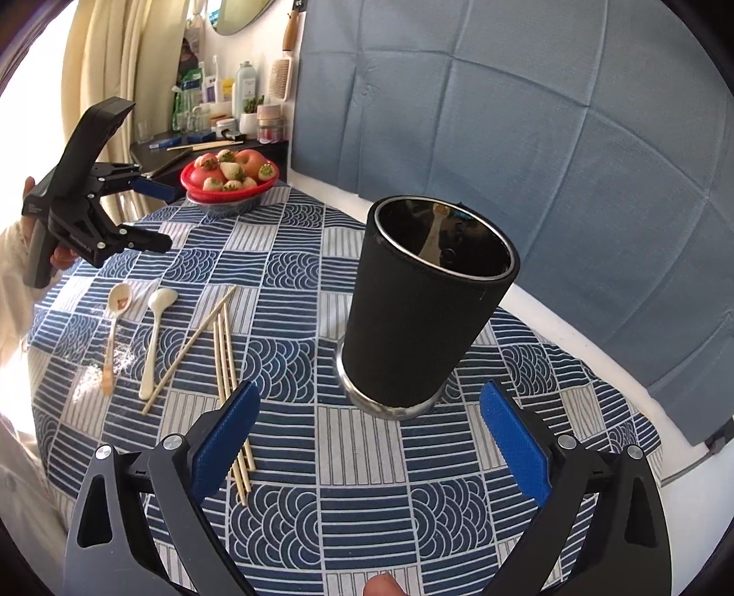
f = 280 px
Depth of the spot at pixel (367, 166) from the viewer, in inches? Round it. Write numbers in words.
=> Nineteen inches.
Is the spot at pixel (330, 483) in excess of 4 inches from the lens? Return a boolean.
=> True
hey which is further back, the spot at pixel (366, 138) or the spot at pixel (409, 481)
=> The spot at pixel (366, 138).
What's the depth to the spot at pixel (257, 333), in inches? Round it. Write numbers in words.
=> Eleven inches.
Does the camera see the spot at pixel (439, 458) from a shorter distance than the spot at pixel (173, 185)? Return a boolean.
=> True
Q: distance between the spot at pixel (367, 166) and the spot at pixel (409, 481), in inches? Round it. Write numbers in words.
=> Twenty inches.
